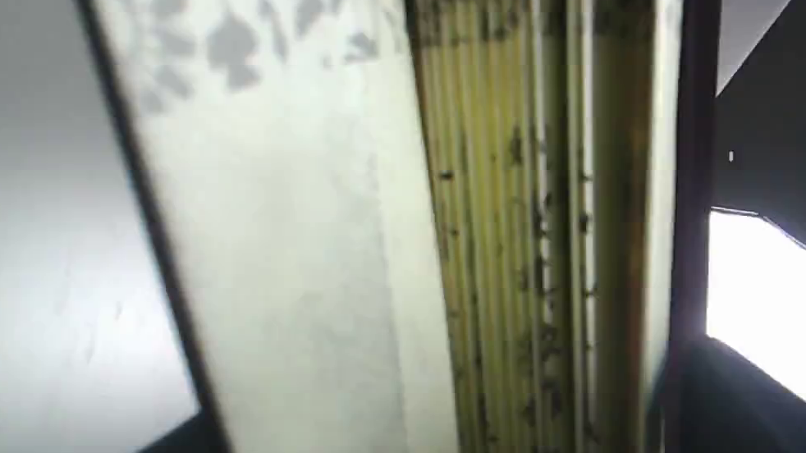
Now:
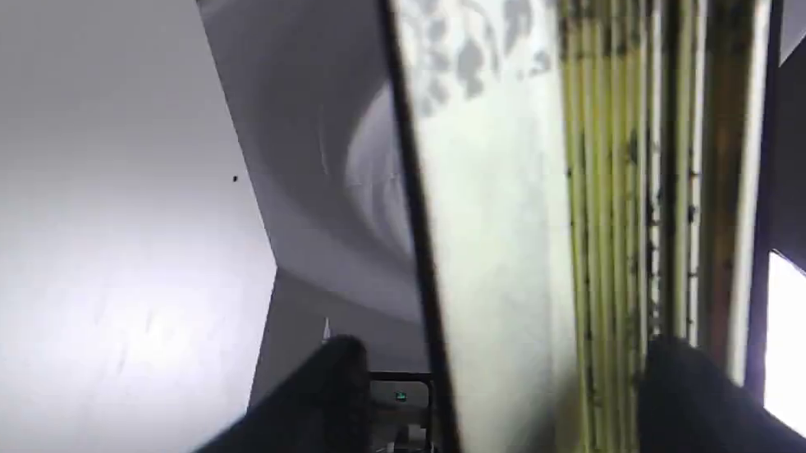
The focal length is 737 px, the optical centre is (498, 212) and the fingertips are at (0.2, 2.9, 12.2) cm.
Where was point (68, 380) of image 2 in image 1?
[31, 374]
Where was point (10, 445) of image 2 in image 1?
out of view
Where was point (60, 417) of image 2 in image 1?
[19, 413]
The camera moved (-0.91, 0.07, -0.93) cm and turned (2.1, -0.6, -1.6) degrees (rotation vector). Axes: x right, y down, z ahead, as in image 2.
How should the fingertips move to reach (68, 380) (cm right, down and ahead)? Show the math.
Same point in image 1: (31, 374)
Lens distortion: small
Corrected for the turn = (31, 374) rotated by (-2.1, 0.6, 1.6) degrees = (33, 388)
Disparity in x = 33 − 68 = -35 px
Pixels from centre = 33 − 498 = -465 px
Depth = (focal length × move right − pixels from centre × move ahead) ÷ disparity = (737 × (-0.91) − (-465) × (-0.93)) ÷ (-35) = (-670.67 − 432.45) ÷ (-35) = -1103.12 ÷ (-35) = 31.5 cm
Right of the camera ≈ -18.2 cm
Down from the camera ≈ 7.1 cm
Offset = (right, down, depth) − fingertips = (-18.2, 7.1, 31.5) − (0.2, 2.9, 12.2) = (-18.4, 4.2, 19.3) cm
Would the fingertips close on that exact spot? no
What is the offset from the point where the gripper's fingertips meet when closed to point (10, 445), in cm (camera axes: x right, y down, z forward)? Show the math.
Same point in image 1: out of view, so can't triangulate
Estimated depth ≈ 27.1 cm
Right of the camera ≈ -17.8 cm
Down from the camera ≈ 8.5 cm
Offset = (right, down, depth) − fingertips = (-17.8, 8.5, 27.1) − (0.2, 2.9, 12.2) = (-18.0, 5.6, 14.9) cm
Would the fingertips close on that exact spot? no
